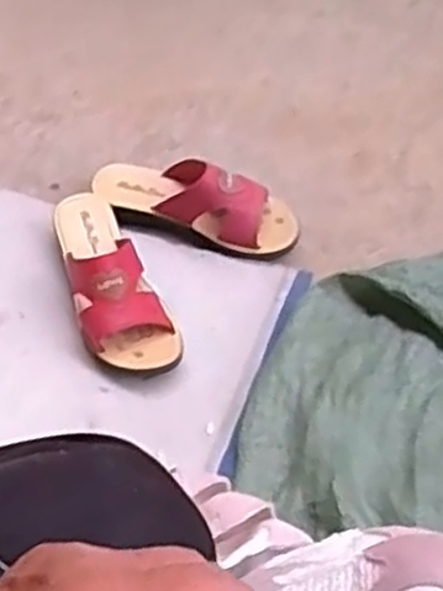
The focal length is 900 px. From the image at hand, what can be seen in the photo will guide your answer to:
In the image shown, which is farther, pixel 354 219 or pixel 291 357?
pixel 354 219

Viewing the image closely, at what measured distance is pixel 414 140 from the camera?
1.086 meters

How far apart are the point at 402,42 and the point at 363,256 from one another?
37.6 cm

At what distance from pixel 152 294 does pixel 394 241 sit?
0.938 feet

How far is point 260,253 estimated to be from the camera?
95.7 centimetres

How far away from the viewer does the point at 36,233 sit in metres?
0.965

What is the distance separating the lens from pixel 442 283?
92.1cm

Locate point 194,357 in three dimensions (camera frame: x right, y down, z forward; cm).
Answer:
(-2.7, 6.1, 89.4)

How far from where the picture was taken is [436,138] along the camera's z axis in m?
1.088

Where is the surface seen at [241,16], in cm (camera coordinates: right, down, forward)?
(2.7, -37.9, 121.2)

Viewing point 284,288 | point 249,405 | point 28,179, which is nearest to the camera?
point 249,405

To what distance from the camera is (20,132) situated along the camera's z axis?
108.1 centimetres

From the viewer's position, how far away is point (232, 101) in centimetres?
110.6

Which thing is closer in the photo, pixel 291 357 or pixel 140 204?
pixel 291 357

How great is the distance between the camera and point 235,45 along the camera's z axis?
117.2 centimetres

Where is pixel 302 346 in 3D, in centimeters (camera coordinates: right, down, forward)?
(7.8, 4.9, 87.5)

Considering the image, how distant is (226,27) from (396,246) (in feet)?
1.326

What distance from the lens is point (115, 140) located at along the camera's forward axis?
42.37 inches

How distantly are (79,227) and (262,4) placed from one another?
0.495 meters

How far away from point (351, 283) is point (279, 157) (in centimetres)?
20.8

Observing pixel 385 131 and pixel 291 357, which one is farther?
pixel 385 131

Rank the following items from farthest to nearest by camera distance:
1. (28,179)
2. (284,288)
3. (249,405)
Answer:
(28,179) → (284,288) → (249,405)

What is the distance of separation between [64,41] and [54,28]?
0.086ft
